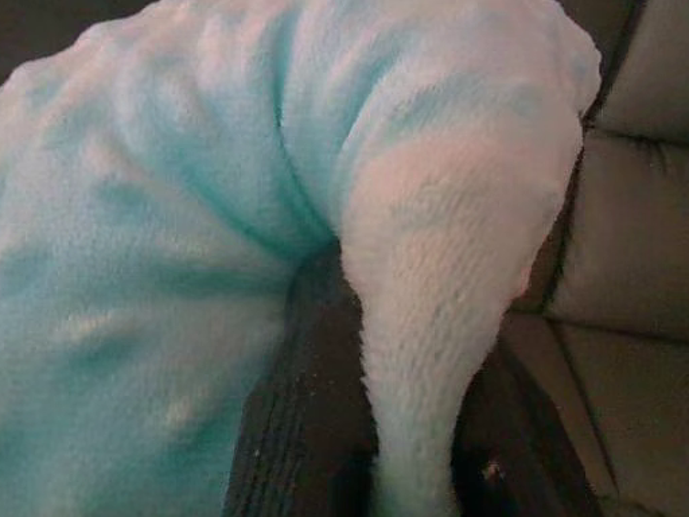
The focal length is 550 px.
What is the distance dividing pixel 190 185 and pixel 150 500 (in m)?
0.051

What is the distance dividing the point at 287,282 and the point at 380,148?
0.033m

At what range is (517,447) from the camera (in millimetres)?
60

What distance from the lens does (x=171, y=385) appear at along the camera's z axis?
81 millimetres

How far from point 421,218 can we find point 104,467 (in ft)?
0.181

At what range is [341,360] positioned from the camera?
0.065 metres

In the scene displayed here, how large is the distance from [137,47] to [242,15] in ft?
0.079

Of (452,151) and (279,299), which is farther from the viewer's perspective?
(279,299)

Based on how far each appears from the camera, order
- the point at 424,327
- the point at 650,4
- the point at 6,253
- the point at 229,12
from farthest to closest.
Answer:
the point at 650,4 > the point at 229,12 > the point at 6,253 > the point at 424,327

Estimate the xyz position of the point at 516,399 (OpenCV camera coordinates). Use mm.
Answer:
(20, 16, 63)

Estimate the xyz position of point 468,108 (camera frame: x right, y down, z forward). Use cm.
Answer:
(1.7, -2.1, 7.5)

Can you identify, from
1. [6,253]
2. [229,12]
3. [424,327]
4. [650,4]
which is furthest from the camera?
[650,4]

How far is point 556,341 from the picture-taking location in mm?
745

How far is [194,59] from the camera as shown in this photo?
0.107 m

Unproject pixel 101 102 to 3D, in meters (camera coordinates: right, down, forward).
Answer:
(-0.047, -0.030, 0.103)

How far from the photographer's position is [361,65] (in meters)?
0.089

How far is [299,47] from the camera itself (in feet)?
0.322

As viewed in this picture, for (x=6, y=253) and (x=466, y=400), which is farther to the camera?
(x=6, y=253)

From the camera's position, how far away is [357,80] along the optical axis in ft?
0.291

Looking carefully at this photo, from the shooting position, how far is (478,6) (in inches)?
3.72

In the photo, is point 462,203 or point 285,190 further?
point 285,190

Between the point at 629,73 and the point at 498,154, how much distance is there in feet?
2.362

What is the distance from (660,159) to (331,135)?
0.773 metres
